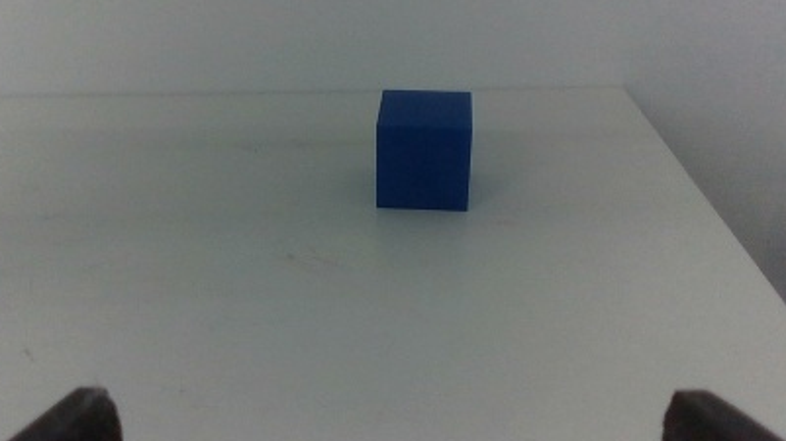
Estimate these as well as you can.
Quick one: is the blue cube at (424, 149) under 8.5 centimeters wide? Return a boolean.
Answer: true
